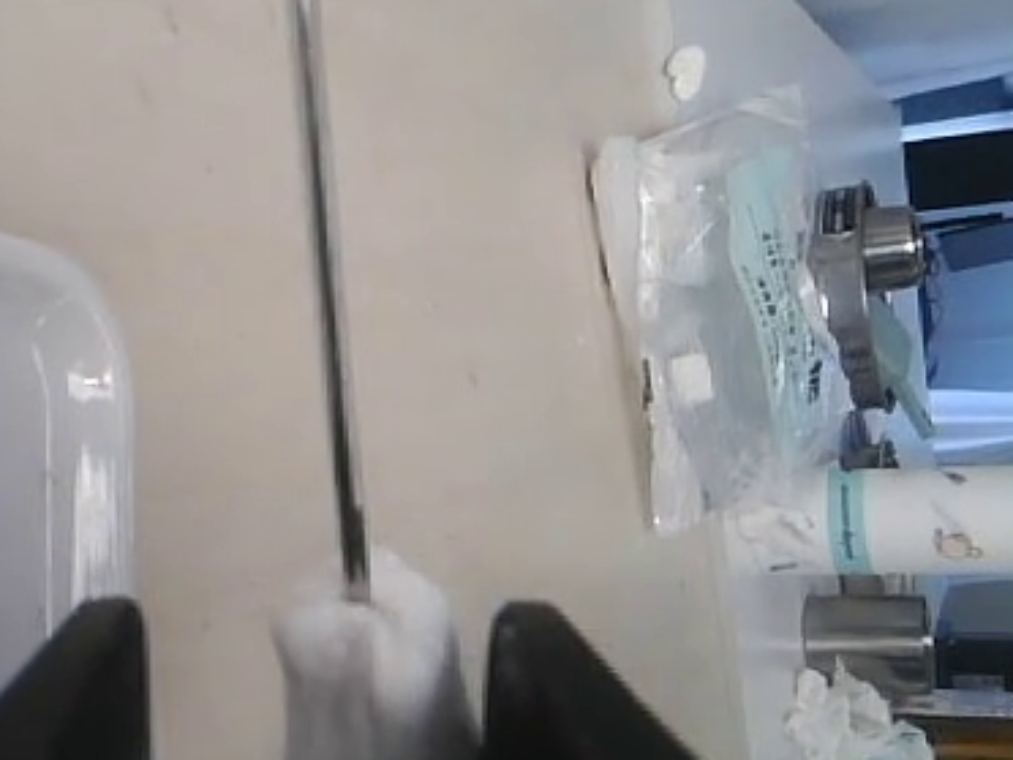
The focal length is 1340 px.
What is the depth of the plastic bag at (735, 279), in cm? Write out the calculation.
Real size ≈ 21.6 cm
Edge pixels: (721, 115), (754, 501)
Apparent size = √((754 − 721)² + (501 − 115)²) = 387 px
Distance from the camera = focal length × real size ÷ apparent size = 1340 × 21.6 ÷ 387 = 74.8 cm
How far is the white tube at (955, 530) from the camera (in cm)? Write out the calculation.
Real size ≈ 6.1 cm
Edge pixels: (955, 469), (955, 573)
Apparent size = 573 − 469 = 104 px
Distance from the camera = focal length × real size ÷ apparent size = 1340 × 6.1 ÷ 104 = 78.6 cm
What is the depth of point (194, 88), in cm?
35.6
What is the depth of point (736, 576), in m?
0.822
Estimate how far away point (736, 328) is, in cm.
71.9
